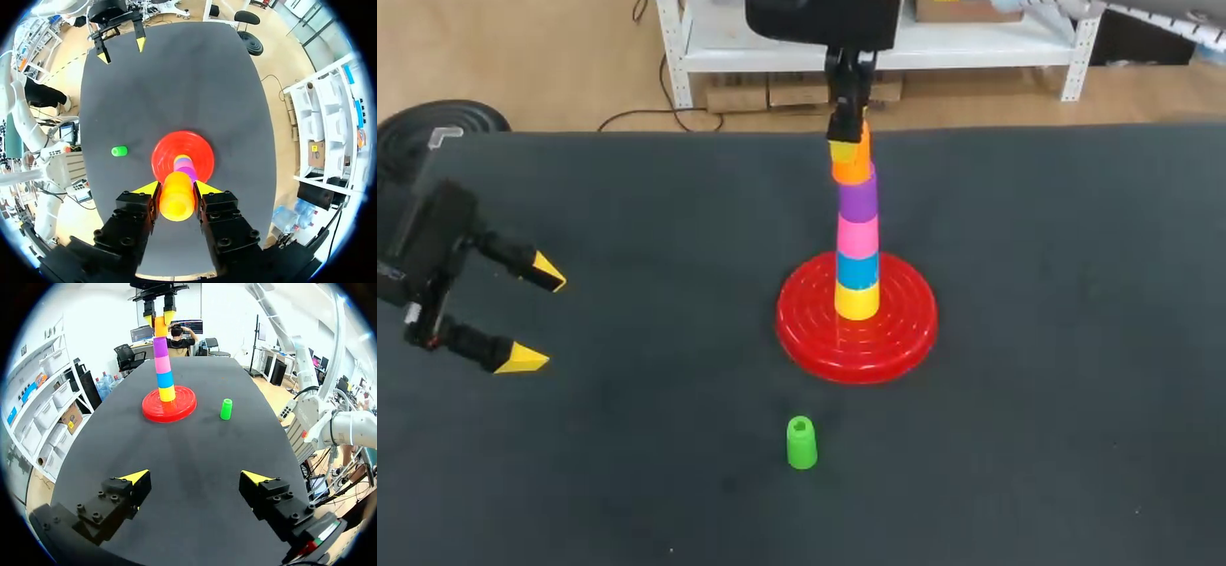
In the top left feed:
What distance separates the orange cylinder at (x=177, y=197) from the point at (x=89, y=92)? Report lengths in millimetres. A rough figure will do. Number only. Answer: 481
Estimate depth: the orange cylinder at (x=177, y=197). Report lengths in millimetres. A rough figure will do. Number only. Answer: 85
Guess how far the point at (x=213, y=167) is from the lens. Report lengths in millimetres. A rough figure will do. Number only. Answer: 321
How far off is the point at (x=89, y=92) from whoever took this picture? Report lengths in millimetres. A rough figure will do. Number only. Answer: 351
I'd like the distance from the camera to the point at (x=195, y=89). Report lengths in millimetres. A rough figure will do. Number only. Answer: 347
Estimate the real-world distance between the point at (x=139, y=143) and the point at (x=174, y=96). Report lengths in millimetres. A rough figure will do. Number only. Answer: 170
